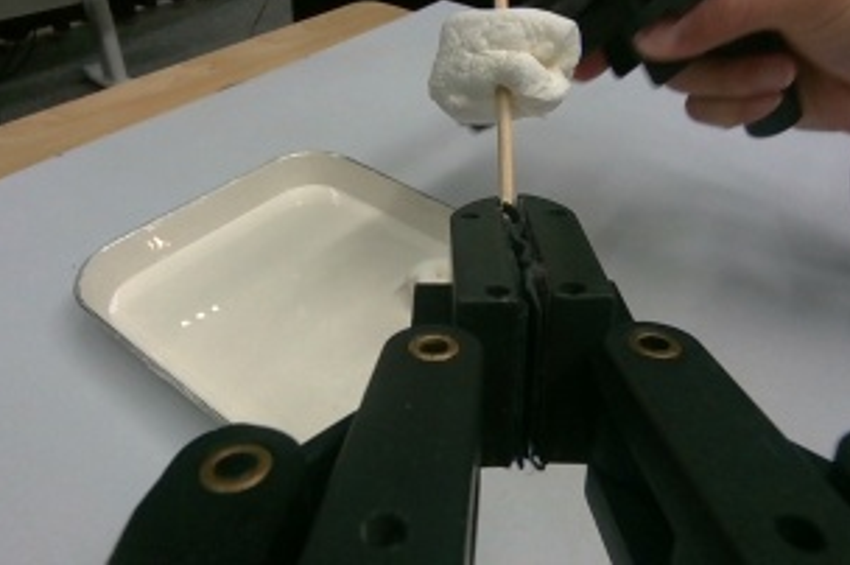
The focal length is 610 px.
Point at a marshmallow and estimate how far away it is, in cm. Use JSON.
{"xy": [510, 48], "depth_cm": 20.8}
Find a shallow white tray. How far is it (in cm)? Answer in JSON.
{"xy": [255, 292], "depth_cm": 27.4}
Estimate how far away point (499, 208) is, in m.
0.120
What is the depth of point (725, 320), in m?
0.287
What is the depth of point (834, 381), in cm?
26.3
